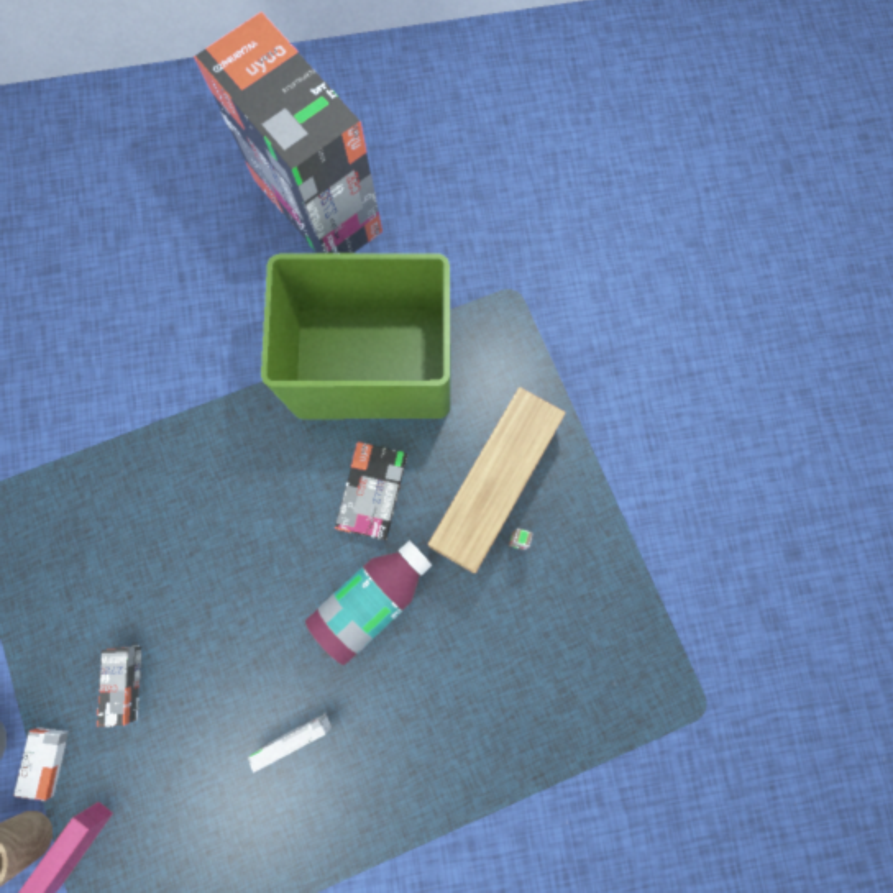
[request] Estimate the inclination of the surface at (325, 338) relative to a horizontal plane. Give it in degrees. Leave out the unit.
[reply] 0
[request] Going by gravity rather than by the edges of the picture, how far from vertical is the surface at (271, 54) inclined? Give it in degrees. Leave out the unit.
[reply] 90
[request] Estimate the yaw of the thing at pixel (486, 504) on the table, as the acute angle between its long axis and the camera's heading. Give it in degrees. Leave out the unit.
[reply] 33
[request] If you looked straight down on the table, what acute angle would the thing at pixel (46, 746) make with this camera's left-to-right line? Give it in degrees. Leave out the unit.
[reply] 83
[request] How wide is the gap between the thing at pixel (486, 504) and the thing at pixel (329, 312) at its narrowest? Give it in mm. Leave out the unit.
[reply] 50
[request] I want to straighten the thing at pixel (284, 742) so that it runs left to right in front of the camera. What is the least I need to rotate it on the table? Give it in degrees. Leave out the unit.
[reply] 27
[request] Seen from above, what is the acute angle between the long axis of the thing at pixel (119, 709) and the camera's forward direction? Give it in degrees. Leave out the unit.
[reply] 1
